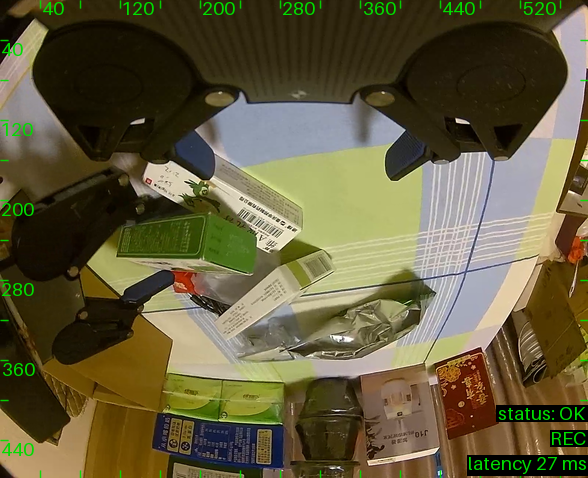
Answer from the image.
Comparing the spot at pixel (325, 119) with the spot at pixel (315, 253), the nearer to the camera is the spot at pixel (325, 119).
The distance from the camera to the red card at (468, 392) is 381 millimetres.
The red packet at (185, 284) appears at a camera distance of 262 millimetres.
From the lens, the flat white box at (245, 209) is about 194 millimetres away.
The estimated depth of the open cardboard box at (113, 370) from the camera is 265 millimetres.
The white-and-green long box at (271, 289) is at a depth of 216 millimetres.
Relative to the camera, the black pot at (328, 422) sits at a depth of 417 millimetres.
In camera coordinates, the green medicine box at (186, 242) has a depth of 164 millimetres.
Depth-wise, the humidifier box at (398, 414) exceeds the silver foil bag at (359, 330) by 108 millimetres.
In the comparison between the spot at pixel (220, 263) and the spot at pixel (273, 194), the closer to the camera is the spot at pixel (220, 263).
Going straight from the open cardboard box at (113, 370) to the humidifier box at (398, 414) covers 465 millimetres.
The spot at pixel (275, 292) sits 214 millimetres from the camera.
